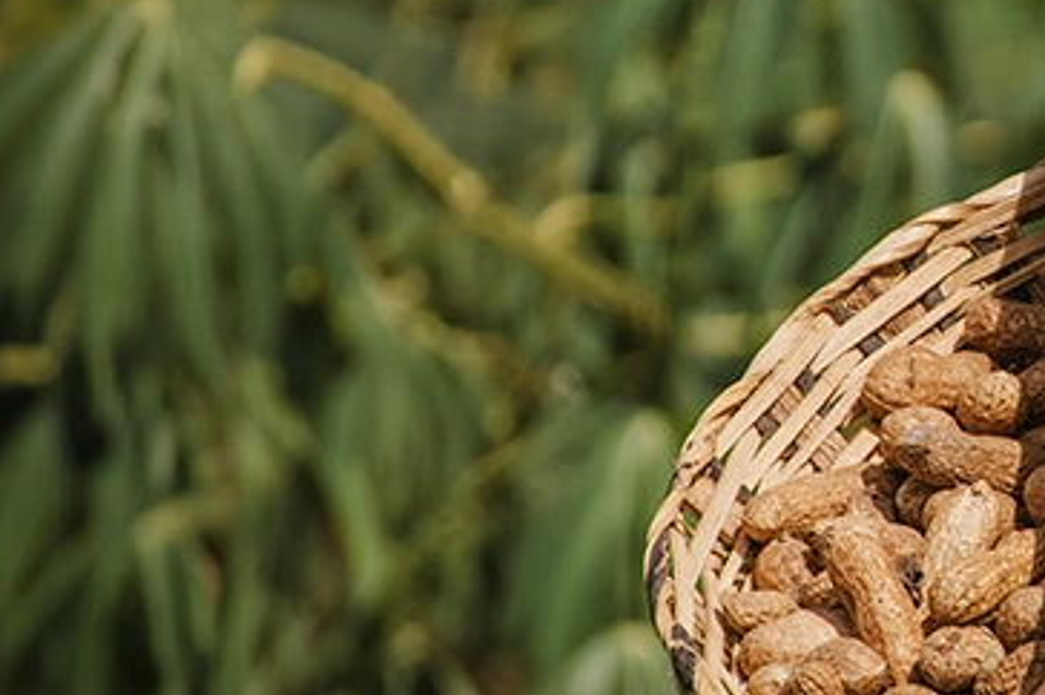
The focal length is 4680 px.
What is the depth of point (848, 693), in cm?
115.4
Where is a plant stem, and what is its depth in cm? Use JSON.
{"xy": [446, 173], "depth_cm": 177.4}
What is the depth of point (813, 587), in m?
1.207
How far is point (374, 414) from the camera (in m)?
1.839
